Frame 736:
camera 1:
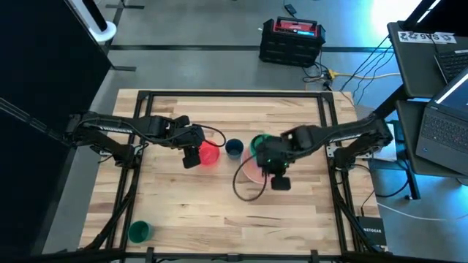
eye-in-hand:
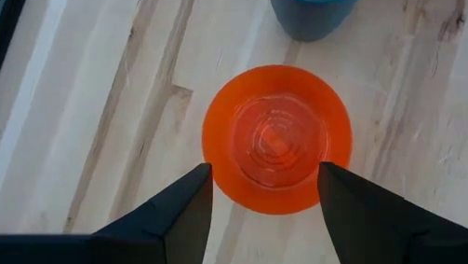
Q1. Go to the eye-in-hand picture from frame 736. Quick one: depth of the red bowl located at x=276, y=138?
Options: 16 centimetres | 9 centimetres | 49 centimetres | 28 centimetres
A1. 28 centimetres

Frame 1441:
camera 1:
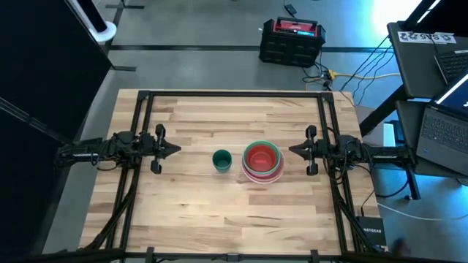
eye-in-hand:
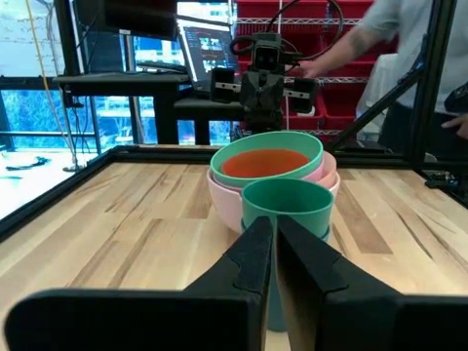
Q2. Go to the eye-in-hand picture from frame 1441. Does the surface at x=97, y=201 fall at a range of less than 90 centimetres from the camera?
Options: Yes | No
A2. Yes

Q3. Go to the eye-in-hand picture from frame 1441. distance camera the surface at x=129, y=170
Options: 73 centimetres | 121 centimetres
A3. 73 centimetres

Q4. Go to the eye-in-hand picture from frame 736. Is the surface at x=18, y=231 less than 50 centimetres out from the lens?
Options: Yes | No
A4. Yes

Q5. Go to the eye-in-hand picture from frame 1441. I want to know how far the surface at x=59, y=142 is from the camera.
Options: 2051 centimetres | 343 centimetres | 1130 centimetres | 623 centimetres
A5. 343 centimetres

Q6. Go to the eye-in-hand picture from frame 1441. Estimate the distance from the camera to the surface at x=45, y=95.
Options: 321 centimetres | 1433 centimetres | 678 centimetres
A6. 321 centimetres

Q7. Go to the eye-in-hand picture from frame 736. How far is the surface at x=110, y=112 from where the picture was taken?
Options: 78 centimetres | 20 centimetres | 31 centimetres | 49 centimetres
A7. 31 centimetres

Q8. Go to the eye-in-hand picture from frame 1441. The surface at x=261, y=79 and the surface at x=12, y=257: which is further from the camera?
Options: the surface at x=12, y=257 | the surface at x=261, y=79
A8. the surface at x=261, y=79

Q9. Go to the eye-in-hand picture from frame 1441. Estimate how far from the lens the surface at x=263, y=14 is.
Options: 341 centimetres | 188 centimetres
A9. 188 centimetres

